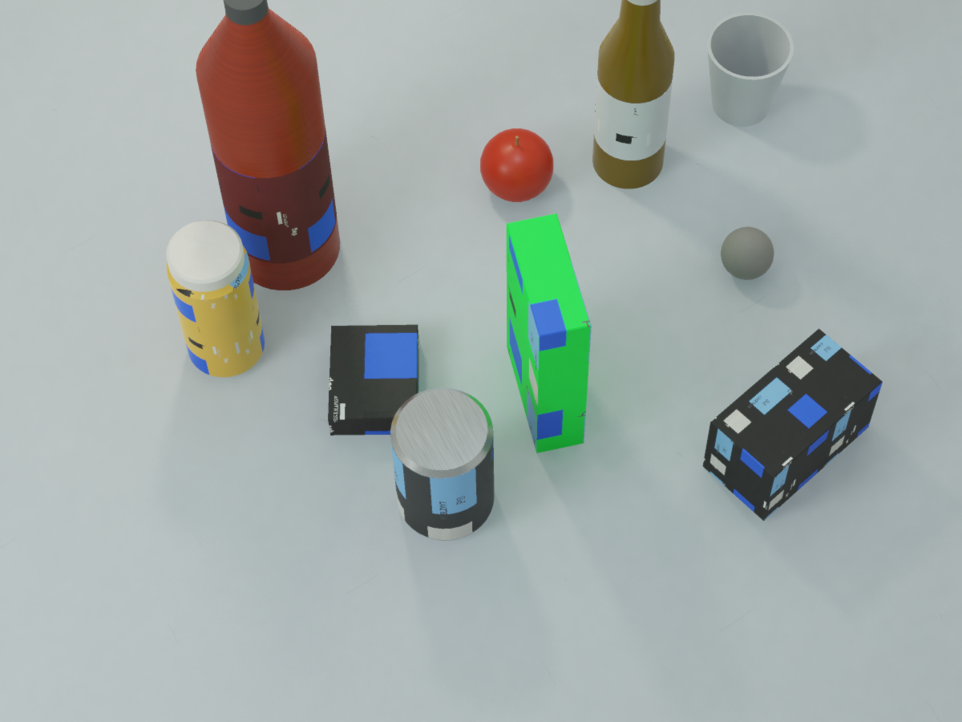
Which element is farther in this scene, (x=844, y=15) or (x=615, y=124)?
(x=844, y=15)

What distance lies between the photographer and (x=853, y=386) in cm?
150.3

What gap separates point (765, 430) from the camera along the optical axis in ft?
4.871

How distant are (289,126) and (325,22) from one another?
0.345 m

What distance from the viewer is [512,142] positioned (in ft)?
5.389

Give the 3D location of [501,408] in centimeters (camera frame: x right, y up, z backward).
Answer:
(1.6, -3.7, -158.0)

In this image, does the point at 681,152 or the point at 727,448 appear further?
the point at 681,152

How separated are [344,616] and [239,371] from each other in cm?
22.4

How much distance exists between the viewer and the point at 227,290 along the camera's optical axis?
1495mm

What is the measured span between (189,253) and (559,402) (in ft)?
0.970

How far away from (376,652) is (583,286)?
35.5 centimetres

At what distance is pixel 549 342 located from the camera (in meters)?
1.419

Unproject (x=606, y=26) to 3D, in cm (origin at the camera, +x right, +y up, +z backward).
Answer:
(11.1, 29.4, -177.6)

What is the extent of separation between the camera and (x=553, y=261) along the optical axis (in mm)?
1442

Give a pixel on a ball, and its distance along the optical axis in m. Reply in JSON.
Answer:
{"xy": [747, 253], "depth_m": 1.605}

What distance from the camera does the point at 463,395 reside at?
1460 mm

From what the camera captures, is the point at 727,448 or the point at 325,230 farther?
the point at 325,230

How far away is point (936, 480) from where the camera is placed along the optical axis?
5.060 ft
